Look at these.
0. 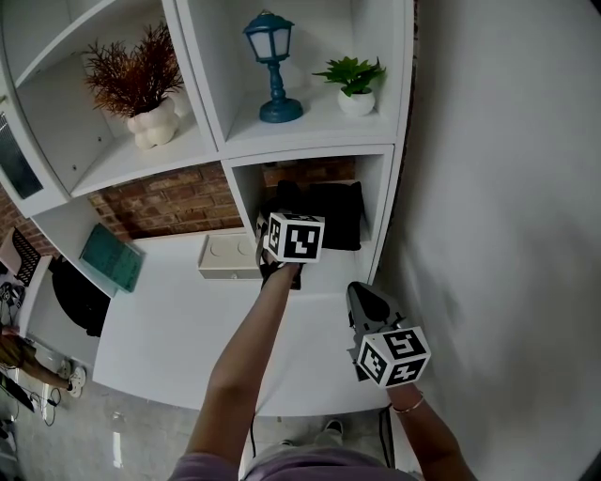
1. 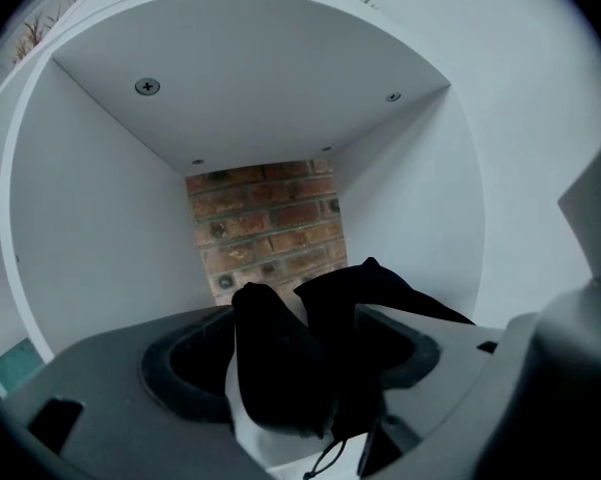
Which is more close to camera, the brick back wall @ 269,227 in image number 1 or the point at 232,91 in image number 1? Going with the point at 232,91 in image number 1.
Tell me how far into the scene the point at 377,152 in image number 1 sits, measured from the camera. It's about 17.6 centimetres away.
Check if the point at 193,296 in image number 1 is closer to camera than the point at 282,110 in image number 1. No
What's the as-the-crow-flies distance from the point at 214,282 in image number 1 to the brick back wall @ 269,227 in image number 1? Best guess: 17.0 centimetres.
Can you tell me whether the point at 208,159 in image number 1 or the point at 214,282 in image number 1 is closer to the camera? The point at 208,159 in image number 1, it seems.
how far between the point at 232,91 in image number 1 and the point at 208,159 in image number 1 About 11.2 centimetres apart.
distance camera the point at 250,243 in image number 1 Close to 32.6 centimetres.
